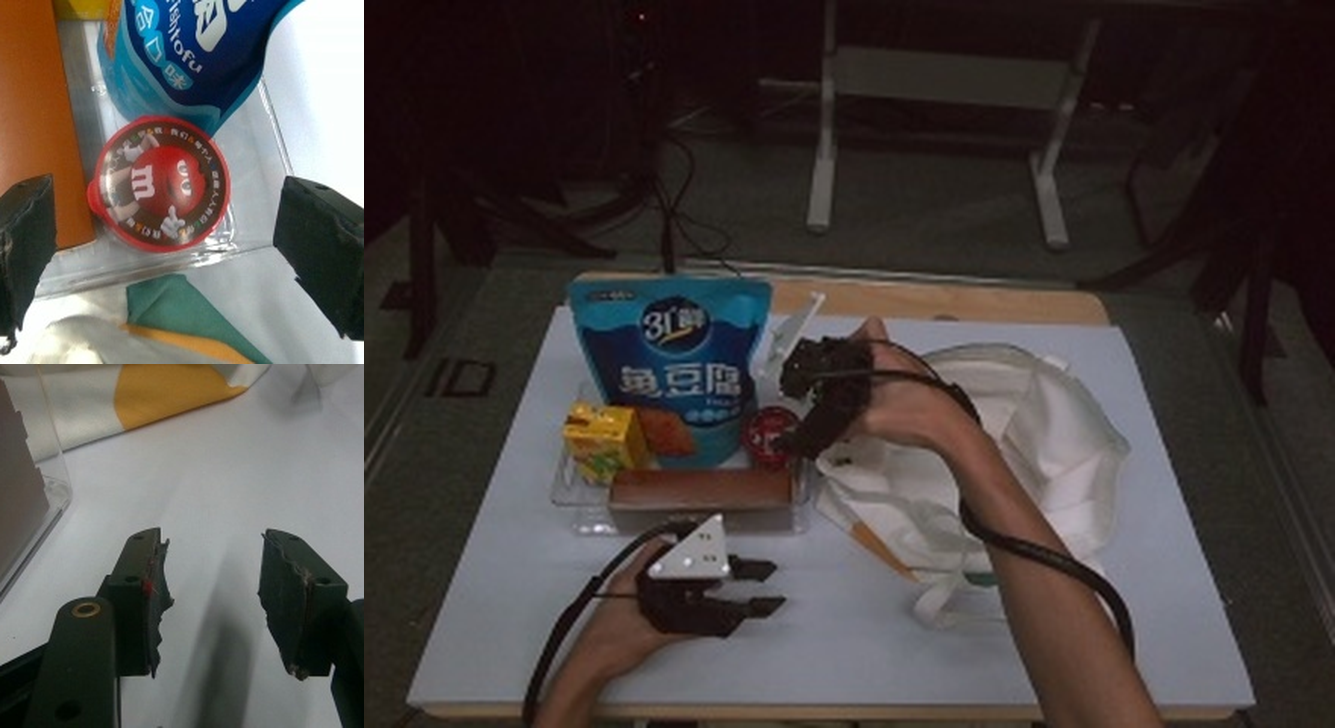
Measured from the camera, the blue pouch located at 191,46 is 11.9 centimetres away.
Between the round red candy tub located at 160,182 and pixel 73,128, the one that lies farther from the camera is pixel 73,128.
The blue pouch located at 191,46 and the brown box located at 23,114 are 9.4 centimetres apart.
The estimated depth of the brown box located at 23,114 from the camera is 15.9 centimetres.
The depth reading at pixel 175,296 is 20.5 centimetres.
